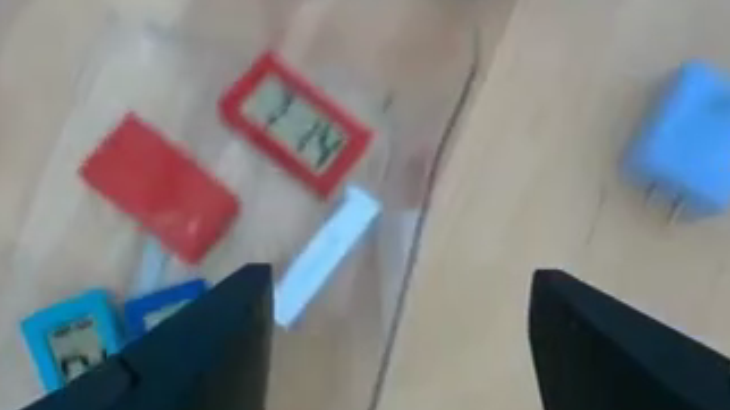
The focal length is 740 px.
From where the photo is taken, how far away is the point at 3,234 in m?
0.31

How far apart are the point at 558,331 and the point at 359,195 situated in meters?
0.20

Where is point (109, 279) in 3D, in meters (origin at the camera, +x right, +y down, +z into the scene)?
(-0.111, 0.032, 0.315)

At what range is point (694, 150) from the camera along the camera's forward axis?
1.088ft

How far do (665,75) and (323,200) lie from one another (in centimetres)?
18.0

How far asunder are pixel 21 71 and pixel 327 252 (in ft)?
0.54

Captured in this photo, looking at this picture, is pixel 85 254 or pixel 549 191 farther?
pixel 549 191

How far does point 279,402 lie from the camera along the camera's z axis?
0.32 metres

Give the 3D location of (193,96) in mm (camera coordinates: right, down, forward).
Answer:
(-79, -50, 332)

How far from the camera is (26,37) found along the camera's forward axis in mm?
326

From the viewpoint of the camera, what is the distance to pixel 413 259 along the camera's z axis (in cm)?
33.4

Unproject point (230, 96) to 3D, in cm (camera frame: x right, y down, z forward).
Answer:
(-6.0, -4.8, 32.0)

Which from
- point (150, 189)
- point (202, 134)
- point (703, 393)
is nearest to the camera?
point (703, 393)

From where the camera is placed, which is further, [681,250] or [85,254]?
[681,250]

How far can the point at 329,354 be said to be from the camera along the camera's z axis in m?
0.32

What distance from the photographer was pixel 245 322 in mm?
86

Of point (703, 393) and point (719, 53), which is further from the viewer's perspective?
point (719, 53)

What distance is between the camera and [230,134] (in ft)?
1.09

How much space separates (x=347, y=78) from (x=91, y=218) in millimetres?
132

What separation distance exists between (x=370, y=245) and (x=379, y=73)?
0.267ft

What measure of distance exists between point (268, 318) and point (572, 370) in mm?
39

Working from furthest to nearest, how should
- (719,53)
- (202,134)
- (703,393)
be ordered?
(719,53) > (202,134) > (703,393)

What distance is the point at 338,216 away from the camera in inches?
11.62
